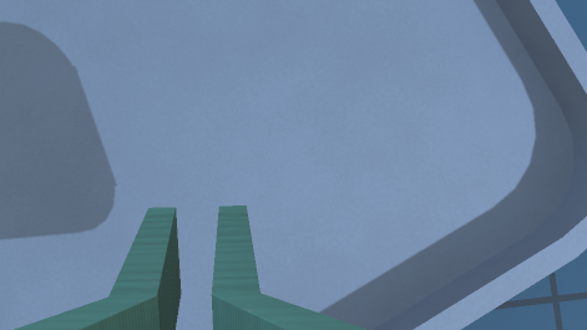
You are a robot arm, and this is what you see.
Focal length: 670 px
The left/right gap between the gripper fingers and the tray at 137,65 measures two centimetres left.
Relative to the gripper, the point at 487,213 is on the right.
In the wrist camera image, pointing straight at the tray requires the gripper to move up.
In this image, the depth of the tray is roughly eighteen centimetres.
